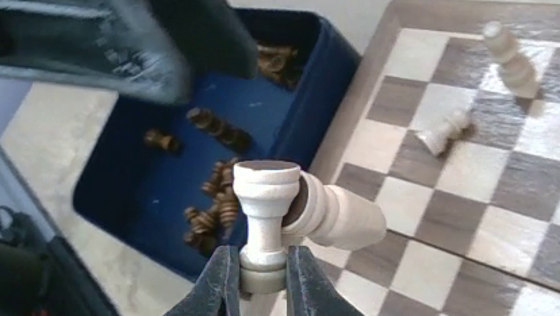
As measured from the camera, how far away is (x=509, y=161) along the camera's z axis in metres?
0.293

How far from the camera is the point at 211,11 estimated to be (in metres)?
0.218

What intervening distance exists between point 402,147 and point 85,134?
1.213 ft

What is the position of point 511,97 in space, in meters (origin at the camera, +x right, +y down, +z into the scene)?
(0.120, -0.031, 0.307)

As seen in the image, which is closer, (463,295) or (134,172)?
(463,295)

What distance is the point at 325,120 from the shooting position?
0.369 meters

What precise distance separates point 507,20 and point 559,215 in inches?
4.62

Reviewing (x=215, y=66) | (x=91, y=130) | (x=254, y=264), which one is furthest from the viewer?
(x=91, y=130)

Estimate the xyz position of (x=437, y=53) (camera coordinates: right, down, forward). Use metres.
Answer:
(0.091, -0.060, 0.346)

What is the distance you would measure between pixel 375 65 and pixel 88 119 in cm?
34.3

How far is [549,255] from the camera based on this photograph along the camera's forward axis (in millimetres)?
264

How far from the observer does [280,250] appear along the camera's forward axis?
0.140 meters

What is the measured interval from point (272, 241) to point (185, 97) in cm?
6.6

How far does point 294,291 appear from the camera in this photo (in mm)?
109

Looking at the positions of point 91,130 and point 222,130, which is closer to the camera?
point 222,130

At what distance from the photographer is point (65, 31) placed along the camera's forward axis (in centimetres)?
19.0

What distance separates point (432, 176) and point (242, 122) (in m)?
0.183

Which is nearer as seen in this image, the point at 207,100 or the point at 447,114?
the point at 447,114

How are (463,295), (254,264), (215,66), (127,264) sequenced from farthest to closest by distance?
(127,264)
(463,295)
(215,66)
(254,264)

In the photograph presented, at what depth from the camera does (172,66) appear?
7.08 inches

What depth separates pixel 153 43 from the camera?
0.178 meters

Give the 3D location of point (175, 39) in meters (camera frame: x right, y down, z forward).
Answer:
(-0.040, -0.045, 0.228)

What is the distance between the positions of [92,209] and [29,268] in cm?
9.0
